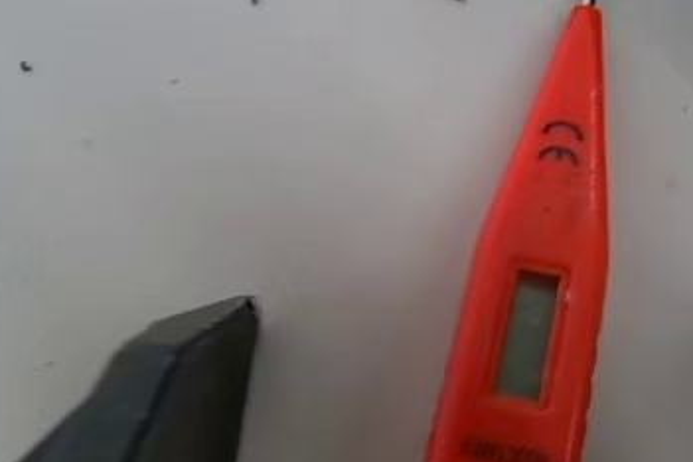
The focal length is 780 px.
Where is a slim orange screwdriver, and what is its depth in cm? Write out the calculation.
Position in the image: (528, 382)
Edge pixels: (456, 324), (594, 357)
Apparent size = sqrt((594 - 456)^2 + (357 - 324)^2) = 142 px
Actual size: about 1.6 cm
Distance = focal length * actual size / apparent size = 780 * 1.6 / 142 = 8.8 cm
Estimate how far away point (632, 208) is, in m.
0.103
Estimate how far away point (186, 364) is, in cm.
7.5
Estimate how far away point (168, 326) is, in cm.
8.6
